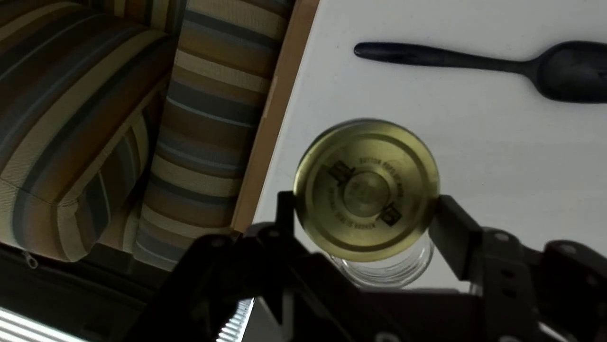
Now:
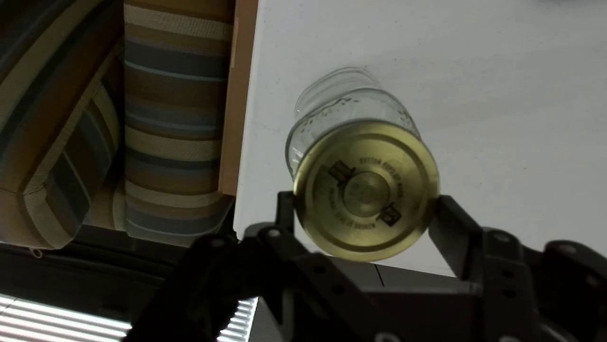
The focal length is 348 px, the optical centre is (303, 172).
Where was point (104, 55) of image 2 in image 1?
[148, 90]
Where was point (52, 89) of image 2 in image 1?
[99, 114]
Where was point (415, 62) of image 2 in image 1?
[428, 136]
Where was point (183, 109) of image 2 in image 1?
[212, 147]
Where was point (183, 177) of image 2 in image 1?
[199, 209]
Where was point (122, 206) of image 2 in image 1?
[134, 229]
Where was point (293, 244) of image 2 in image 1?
on the gripper
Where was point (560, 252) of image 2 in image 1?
on the gripper
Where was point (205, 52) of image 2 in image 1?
[241, 101]
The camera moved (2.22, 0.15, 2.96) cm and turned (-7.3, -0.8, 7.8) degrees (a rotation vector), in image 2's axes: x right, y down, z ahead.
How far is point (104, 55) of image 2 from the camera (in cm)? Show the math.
In image 1: (148, 90)
Lens distortion: small
Without the rotation = (148, 90) rotated by (7.3, 0.8, -7.8) degrees = (135, 65)
Disparity in x = 135 - 104 = 31 px
Pixels from centre = 135 - 303 = -168 px
Depth = (focal length · move right - pixels from centre · move ahead) / disparity = (348 · 2.22 - (-168) · 2.96) / 31 = (772.56 - (-497.28)) / 31 = 1269.84 / 31 = 41.0 cm
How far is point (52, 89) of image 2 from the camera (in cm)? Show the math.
In image 1: (99, 114)
Lens distortion: small
Without the rotation = (99, 114) rotated by (7.3, 0.8, -7.8) degrees = (91, 97)
Disparity in x = 91 - 52 = 39 px
Pixels from centre = 91 - 303 = -212 px
Depth = (focal length · move right - pixels from centre · move ahead) / disparity = (348 · 2.22 - (-212) · 2.96) / 39 = (772.56 - (-627.52)) / 39 = 1400.08 / 39 = 35.9 cm
